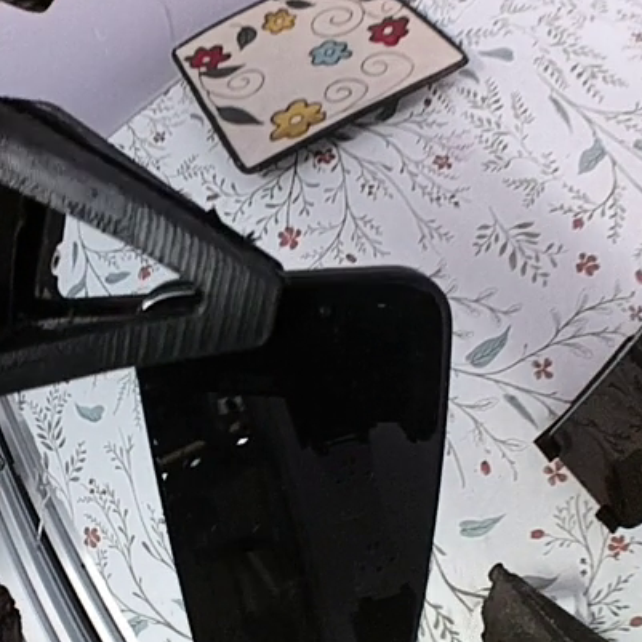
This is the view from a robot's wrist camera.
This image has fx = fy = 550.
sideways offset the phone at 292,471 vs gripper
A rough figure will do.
right 10 mm
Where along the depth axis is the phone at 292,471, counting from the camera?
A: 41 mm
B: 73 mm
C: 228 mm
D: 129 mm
D
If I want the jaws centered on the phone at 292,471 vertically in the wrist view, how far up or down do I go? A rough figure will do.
up 4 mm
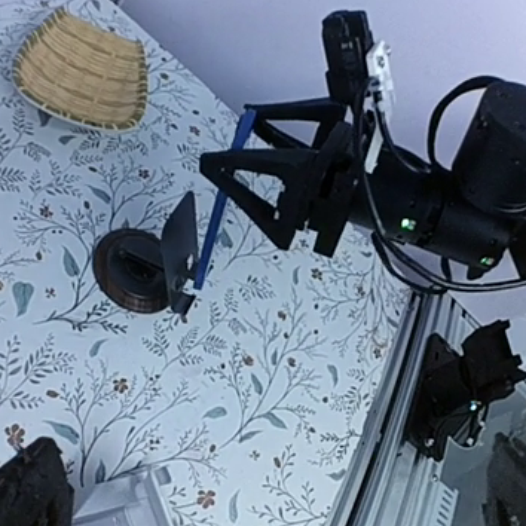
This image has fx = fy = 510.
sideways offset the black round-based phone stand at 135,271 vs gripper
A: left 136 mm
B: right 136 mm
A
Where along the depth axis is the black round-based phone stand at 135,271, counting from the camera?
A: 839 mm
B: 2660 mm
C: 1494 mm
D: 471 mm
D
